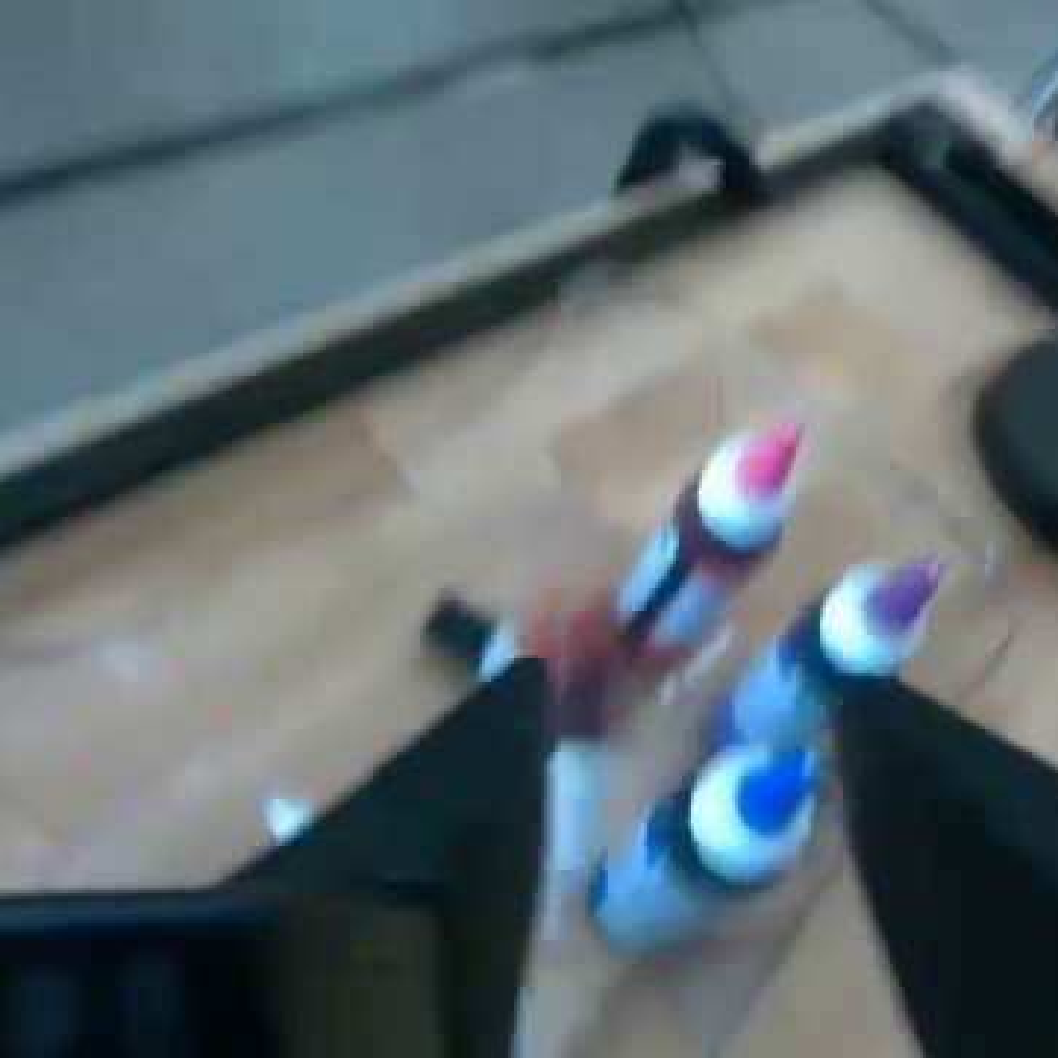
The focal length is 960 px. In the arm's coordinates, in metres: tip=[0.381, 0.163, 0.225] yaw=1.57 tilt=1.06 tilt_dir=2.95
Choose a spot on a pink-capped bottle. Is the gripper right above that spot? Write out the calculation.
Pink-capped bottle: at (709, 548)
Where the gripper would land: (413, 1057)
Gap right in the image ≈ 0.060 m
Gap up in the image ≈ 0.129 m
Image right, in the arm's axes = (cos(yaw), sin(yaw)) = (cos(1.57), sin(1.57)) = (0.001, 1.000)
Image up, in the arm's axes = (-sin(yaw), cos(yaw)) = (-1.000, 0.001)
Move = gap right * image right + gap up * image up = 0.060 * (0.001, 1.000) + 0.129 * (-1.000, 0.001) = (-0.129, 0.060) m
Target = tip + move = (0.381, 0.163) + (-0.129, 0.060) = (0.252, 0.223) m
Length of the move = sqrt((-0.129)^2 + 0.060^2) = 0.142 m
Lined up (within 0.02 m)? 0.142 >= 0.02, so no
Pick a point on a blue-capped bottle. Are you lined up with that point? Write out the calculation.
Blue-capped bottle: at (715, 847)
Where the gripper would land: (413, 1057)
Gap right in the image ≈ 0.052 m
Gap up in the image ≈ 0.031 m
Image right, in the arm's axes = (cos(yaw), sin(yaw)) = (cos(1.57), sin(1.57)) = (0.001, 1.000)
Image up, in the arm's axes = (-sin(yaw), cos(yaw)) = (-1.000, 0.001)
Move = gap right * image right + gap up * image up = 0.052 * (0.001, 1.000) + 0.031 * (-1.000, 0.001) = (-0.031, 0.052) m
Target = tip + move = (0.381, 0.163) + (-0.031, 0.052) = (0.350, 0.215) m
Length of the move = sqrt((-0.031)^2 + 0.052^2) = 0.061 m
Lined up (within 0.02 m)? 0.061 >= 0.02, so no
